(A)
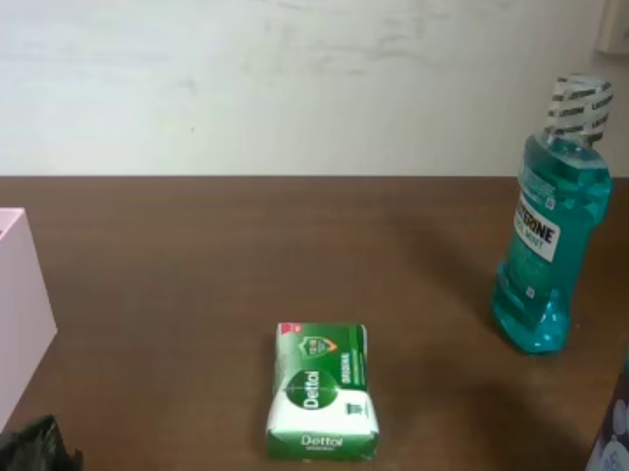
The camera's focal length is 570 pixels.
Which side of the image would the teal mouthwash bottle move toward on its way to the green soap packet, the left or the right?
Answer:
Left.
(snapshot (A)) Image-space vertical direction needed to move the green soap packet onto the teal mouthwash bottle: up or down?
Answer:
Up.
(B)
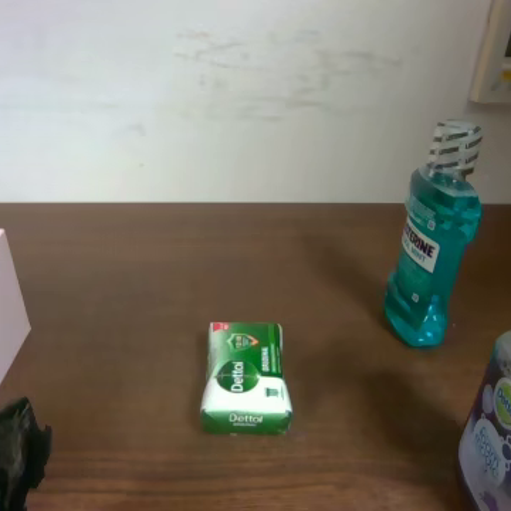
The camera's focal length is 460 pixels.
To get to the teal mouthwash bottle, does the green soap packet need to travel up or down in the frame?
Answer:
Up.
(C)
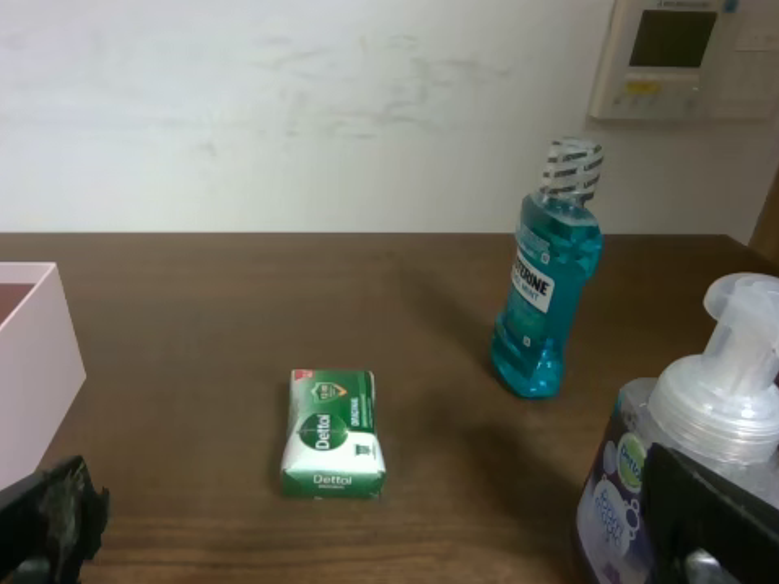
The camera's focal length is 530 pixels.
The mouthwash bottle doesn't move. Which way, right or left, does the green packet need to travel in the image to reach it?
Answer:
Right.
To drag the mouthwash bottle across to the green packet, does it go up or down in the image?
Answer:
Down.
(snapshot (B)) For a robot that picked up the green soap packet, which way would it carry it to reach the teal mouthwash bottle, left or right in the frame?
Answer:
Right.
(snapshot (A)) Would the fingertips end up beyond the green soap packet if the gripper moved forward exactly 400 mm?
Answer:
Yes.
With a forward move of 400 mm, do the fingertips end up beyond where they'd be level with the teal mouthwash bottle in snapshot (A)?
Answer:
Yes.
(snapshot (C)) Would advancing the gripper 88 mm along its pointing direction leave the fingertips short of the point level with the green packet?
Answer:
Yes.
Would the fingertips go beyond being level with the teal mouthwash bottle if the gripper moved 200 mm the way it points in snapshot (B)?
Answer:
No.
